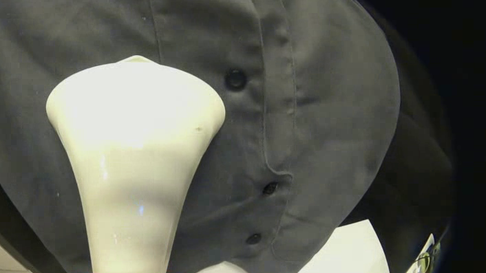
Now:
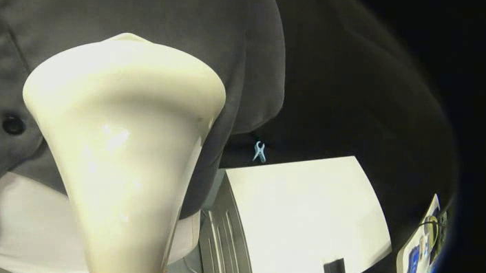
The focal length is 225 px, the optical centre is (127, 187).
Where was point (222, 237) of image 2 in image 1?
out of view
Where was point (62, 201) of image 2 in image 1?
out of view
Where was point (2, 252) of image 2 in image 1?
out of view
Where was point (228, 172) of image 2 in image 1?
hidden
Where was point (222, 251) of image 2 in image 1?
out of view
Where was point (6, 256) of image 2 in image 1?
out of view
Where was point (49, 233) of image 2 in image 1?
out of view
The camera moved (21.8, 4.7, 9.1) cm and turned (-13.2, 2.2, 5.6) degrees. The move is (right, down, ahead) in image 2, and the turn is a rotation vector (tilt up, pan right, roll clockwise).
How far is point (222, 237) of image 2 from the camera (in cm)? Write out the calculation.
Same point in image 1: out of view, so can't triangulate
Estimated depth ≈ 49.5 cm
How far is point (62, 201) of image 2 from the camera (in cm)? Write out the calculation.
Same point in image 1: out of view, so can't triangulate
Estimated depth ≈ 19.5 cm
